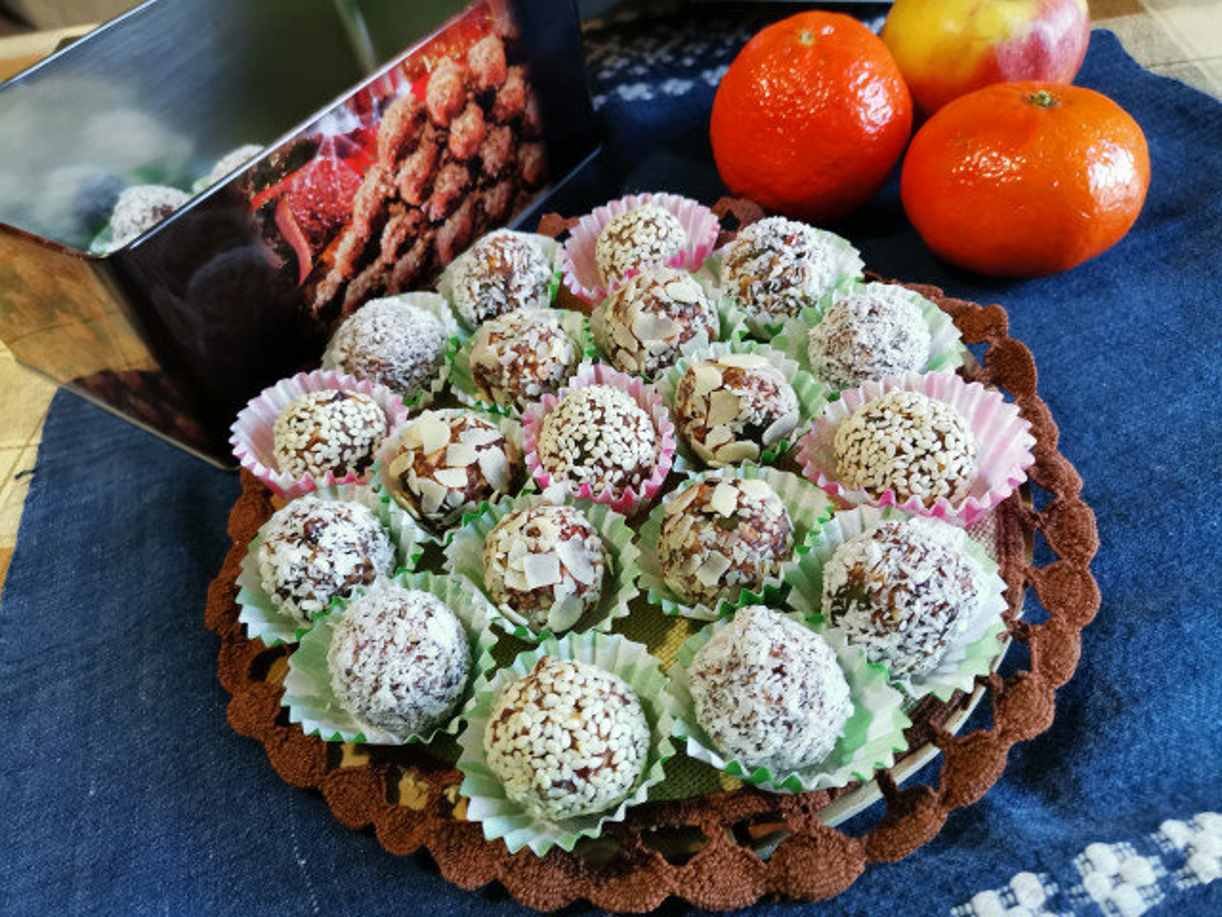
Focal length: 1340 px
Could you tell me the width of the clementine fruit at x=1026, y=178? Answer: I'd estimate 7.2 centimetres.
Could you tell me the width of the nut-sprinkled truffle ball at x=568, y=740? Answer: I'd estimate 3.3 centimetres.
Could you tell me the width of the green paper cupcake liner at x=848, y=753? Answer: I'd estimate 4.9 centimetres.
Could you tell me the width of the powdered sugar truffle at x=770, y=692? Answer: I'd estimate 3.4 centimetres.
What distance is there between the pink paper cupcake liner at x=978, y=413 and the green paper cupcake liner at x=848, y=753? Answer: I get 10.2 centimetres.
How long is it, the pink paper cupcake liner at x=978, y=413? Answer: That's around 5.8 centimetres.
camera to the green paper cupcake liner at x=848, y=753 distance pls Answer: I'd say 28.8 centimetres.
